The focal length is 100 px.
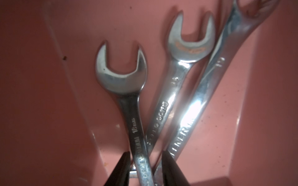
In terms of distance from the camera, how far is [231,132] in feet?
0.332

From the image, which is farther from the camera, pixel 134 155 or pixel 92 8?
pixel 134 155

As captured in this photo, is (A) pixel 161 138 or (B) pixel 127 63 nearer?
(B) pixel 127 63

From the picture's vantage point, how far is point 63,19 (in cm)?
6.4

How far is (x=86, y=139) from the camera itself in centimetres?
8.8

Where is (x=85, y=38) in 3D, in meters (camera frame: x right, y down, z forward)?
(-0.041, -0.035, 0.069)

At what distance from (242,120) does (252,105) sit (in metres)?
0.017

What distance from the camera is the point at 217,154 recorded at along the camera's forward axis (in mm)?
111

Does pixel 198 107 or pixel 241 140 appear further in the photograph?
pixel 241 140

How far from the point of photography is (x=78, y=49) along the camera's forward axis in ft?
0.232

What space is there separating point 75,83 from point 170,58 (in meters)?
0.072

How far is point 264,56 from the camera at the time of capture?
0.071 meters

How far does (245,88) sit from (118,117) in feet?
0.354

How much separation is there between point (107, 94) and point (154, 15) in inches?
2.42

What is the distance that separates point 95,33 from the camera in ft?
0.224

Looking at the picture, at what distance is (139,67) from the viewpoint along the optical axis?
0.234 feet

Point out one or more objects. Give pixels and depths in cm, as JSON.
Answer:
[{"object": "wrench", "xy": [122, 76], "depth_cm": 7.2}]

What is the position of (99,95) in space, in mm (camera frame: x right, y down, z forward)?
(-38, 1, 82)
